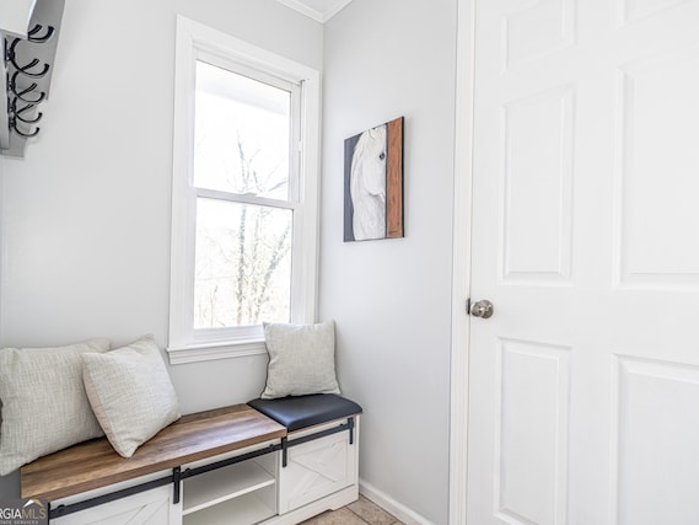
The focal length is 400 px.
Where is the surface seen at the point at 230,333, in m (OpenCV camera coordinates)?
(-0.63, 0.38, 2.14)

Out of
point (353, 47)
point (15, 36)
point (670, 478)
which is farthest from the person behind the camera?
point (353, 47)

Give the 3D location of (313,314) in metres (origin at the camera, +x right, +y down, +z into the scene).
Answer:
(-0.21, 0.31, 2.41)

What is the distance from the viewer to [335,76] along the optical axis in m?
2.35

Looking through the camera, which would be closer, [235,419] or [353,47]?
[235,419]

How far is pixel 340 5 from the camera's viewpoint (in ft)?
7.58

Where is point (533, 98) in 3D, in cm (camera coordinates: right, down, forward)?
(67, -59, 143)

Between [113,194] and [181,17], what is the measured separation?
917 mm

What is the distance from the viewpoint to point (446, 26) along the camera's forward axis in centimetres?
173

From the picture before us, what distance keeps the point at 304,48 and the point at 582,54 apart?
160 cm

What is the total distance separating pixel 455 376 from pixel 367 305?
62 centimetres

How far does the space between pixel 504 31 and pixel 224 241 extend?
62.7 inches

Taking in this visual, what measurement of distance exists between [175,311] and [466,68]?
1689 millimetres

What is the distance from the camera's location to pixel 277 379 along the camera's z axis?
2113 mm

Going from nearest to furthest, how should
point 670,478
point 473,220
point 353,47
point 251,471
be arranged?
point 670,478 → point 473,220 → point 251,471 → point 353,47

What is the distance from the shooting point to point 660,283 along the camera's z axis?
1.14 m

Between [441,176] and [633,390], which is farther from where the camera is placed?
[441,176]

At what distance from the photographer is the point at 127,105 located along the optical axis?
71.8 inches

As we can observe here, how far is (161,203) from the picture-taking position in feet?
6.29

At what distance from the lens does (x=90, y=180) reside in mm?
1738

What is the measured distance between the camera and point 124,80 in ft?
5.96

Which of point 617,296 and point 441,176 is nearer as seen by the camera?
point 617,296

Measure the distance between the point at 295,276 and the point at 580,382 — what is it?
1550 millimetres
